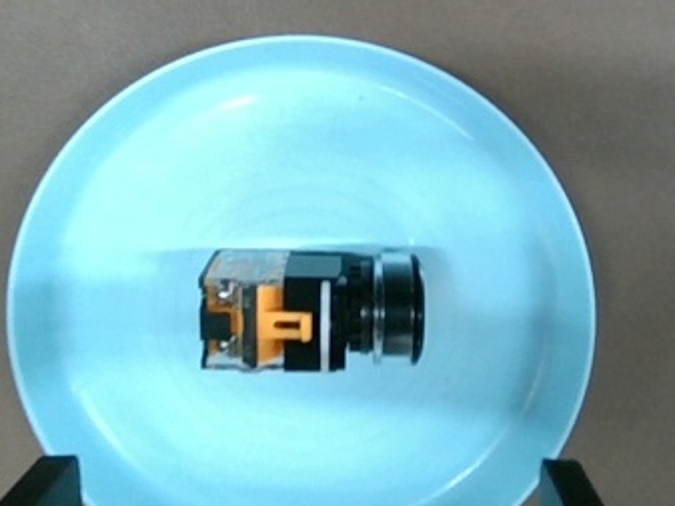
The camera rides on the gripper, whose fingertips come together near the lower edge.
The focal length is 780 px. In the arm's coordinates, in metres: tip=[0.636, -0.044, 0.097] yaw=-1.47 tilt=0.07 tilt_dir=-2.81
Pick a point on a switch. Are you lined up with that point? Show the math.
Switch: at (311, 315)
Spot straight below the gripper: (324, 344)
Gap right in the picture ≈ -0.002 m
Gap up in the picture ≈ 0.021 m
Picture right, in the arm's axes = (cos(yaw), sin(yaw)) = (cos(-1.47), sin(-1.47)) = (0.101, -0.995)
Picture up, in the arm's axes = (-sin(yaw), cos(yaw)) = (0.995, 0.101)
Move = gap right × picture right + gap up × picture up = -0.002 × (0.101, -0.995) + 0.021 × (0.995, 0.101) = (0.021, 0.004) m
New position = tip + move = (0.636, -0.044) + (0.021, 0.004) = (0.657, -0.040) m
Distance to move = √(0.021² + 0.004²) = 0.021 m
Lined up (within 0.02 m)? 0.021 ≥ 0.02, so no
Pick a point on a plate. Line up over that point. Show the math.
Plate: at (115, 223)
Spot straight below the gripper: (324, 344)
Gap right in the picture ≈ -0.066 m
Gap up in the picture ≈ 0.045 m
Picture right, in the arm's axes = (cos(yaw), sin(yaw)) = (cos(-1.47), sin(-1.47)) = (0.101, -0.995)
Picture up, in the arm's axes = (-sin(yaw), cos(yaw)) = (0.995, 0.101)
Move = gap right × picture right + gap up × picture up = -0.066 × (0.101, -0.995) + 0.045 × (0.995, 0.101) = (0.038, 0.070) m
New position = tip + move = (0.636, -0.044) + (0.038, 0.070) = (0.674, 0.026) m
Distance to move = √(0.038² + 0.070²) = 0.080 m
Lined up to begin with (within 0.02 m)? 0.080 ≥ 0.02, so no
